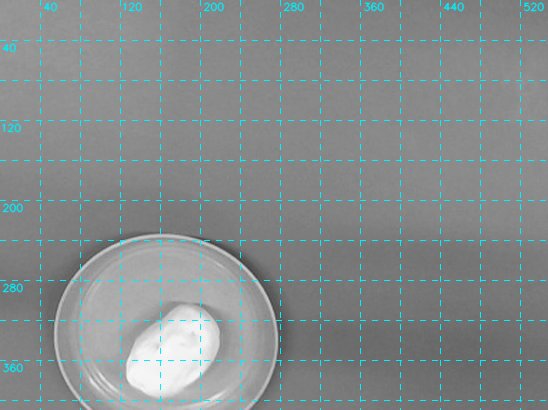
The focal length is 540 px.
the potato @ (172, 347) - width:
0.06 m
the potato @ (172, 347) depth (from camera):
0.45 m
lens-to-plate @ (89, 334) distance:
0.49 m
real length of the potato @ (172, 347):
0.09 m
